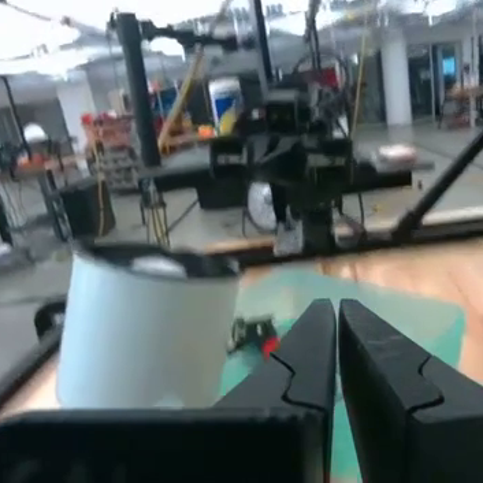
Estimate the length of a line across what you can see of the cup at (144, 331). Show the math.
True size ≈ 9.6 cm
Opposite edges: (65, 320), (226, 343)
Size in pixels = √((226 - 65)² + (343 - 320)²) = 163 px
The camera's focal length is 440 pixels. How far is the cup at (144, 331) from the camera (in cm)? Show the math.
Depth = focal length × true size / size in pixels = 440 × 9.6 / 163 = 25.9 cm
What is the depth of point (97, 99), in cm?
418.8
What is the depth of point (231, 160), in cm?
56.4
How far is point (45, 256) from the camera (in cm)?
346.3
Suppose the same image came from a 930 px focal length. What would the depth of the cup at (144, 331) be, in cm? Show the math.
Depth = focal length × true size / size in pixels = 930 × 9.6 / 163 = 54.8 cm
